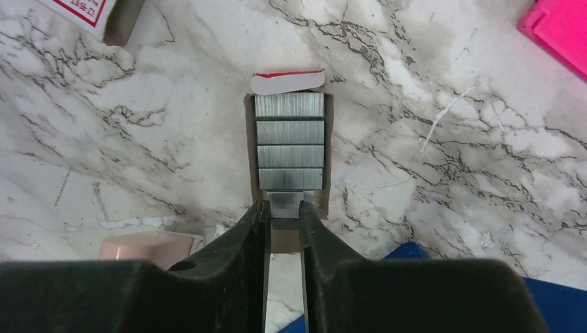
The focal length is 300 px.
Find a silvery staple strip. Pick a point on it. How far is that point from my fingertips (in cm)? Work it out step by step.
Where the fingertips would meet: at (284, 206), depth ~ 14.9 cm
Silvery staple strip: at (292, 104), depth ~ 14.8 cm
Forward = object depth - fingertip depth = 14.8 - 14.9 = -0.1 cm
Right of the fingertips ~ 0.4 cm
Down from the fingertips ~ -5.0 cm
Straight-line distance = sqrt(forward**2 + right**2 + down**2) = sqrt((-0.1)**2 + 0.4**2 + (-5.0)**2) = 5.0 cm
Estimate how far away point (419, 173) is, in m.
0.165
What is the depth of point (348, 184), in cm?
16.9
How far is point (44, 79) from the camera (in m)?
0.157
